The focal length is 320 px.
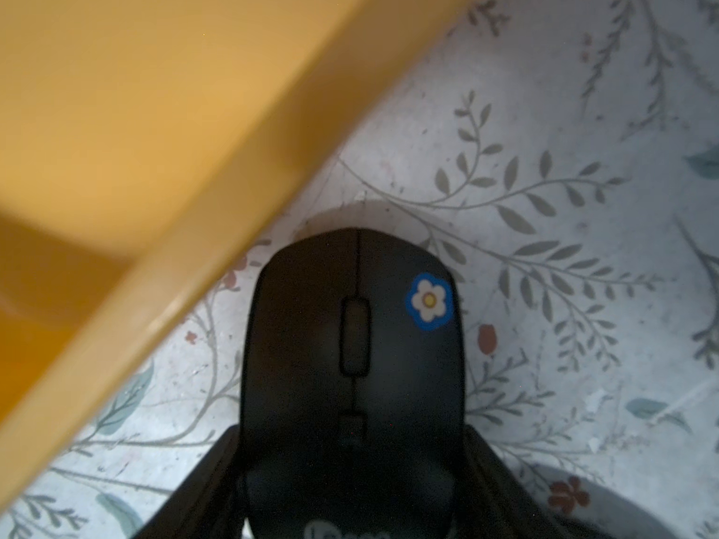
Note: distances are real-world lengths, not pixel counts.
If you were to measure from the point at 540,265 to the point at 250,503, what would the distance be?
0.310ft

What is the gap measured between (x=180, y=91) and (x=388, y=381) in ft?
0.28

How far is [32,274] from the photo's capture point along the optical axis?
9.0 cm

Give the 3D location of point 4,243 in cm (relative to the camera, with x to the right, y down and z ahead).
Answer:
(-10.1, -0.7, 8.8)

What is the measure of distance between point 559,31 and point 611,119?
26 mm

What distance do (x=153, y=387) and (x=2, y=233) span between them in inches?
2.29

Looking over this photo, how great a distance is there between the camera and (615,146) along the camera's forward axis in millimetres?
88

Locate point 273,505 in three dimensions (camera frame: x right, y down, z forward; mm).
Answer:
(-20, 51, 74)

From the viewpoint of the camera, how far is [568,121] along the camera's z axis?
86mm

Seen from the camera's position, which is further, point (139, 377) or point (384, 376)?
point (139, 377)

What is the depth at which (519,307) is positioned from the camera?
0.10 meters

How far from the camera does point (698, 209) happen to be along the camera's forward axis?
9.1 cm

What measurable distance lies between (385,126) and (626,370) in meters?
0.10

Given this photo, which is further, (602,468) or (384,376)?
(602,468)

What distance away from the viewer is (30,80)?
8.0 cm

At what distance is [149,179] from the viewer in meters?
0.09

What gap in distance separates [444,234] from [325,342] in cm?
4.5

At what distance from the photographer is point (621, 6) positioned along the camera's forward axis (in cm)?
8.1

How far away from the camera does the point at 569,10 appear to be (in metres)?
0.08

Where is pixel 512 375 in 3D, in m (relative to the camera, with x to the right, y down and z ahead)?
(0.048, 0.031, 0.101)
